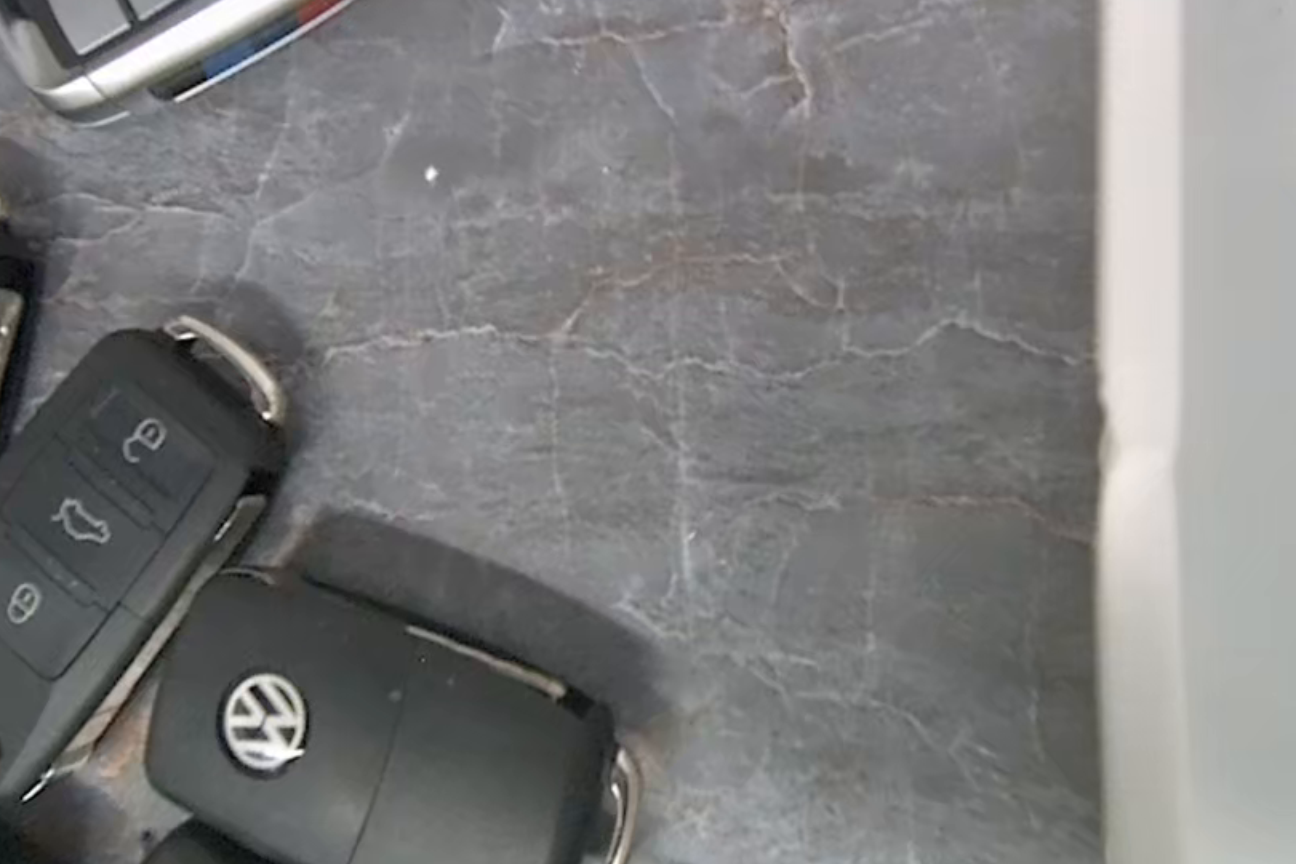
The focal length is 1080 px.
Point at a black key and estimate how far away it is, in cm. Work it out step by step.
Pixel: (399, 762)
Endpoints: (160, 664), (625, 856)
Size in pixels = √((625 − 160)² + (856 − 664)²) = 503 px
Physical size ≈ 6.9 cm
Distance = focal length × physical size ÷ size in pixels = 1080 × 6.9 ÷ 503 = 14.8 cm
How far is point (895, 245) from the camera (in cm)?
15.6
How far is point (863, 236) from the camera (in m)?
0.156
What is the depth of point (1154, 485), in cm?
8.5
